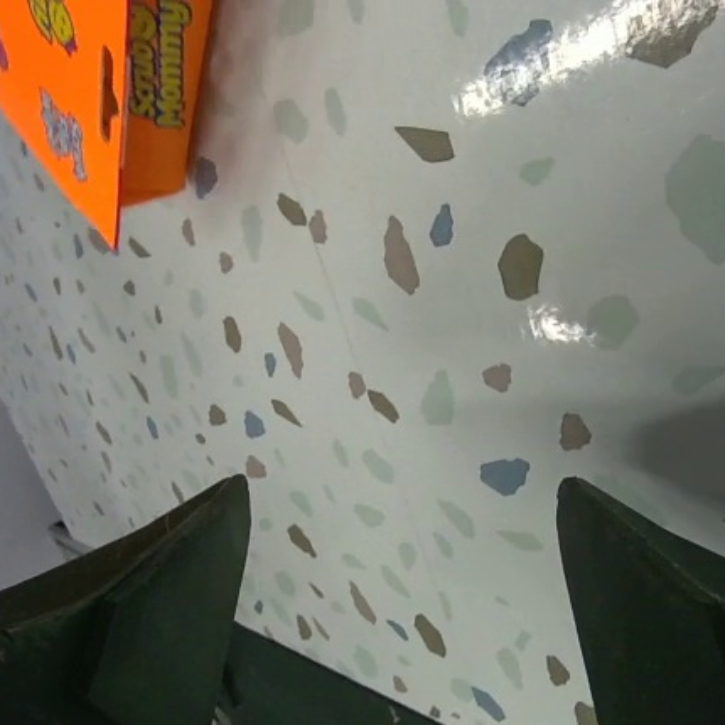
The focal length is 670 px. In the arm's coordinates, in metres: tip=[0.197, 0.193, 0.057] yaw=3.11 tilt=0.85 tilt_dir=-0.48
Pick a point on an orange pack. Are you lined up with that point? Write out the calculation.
Orange pack: pixel (59, 63)
Where the gripper would land if lowered vertically: (517, 424)
Offset right in the picture: about -0.130 m
Offset up in the picture: about 0.082 m
Picture right, in the arm's axes = (cos(yaw), sin(yaw)) = (cos(3.11), sin(3.11)) = (-1.000, 0.032)
Picture up, in the arm's axes = (-sin(yaw), cos(yaw)) = (-0.032, -1.000)
Move = offset right * picture right + offset up * picture up = -0.130 * (-1.000, 0.032) + 0.082 * (-0.032, -1.000) = (0.127, -0.086) m
Target = tip + move = (0.197, 0.193) + (0.127, -0.086) = (0.324, 0.107) m
Length of the move = sqrt(0.127^2 + (-0.086)^2) = 0.153 m
Lined up (within 0.02 m)? 0.153 >= 0.02, so no
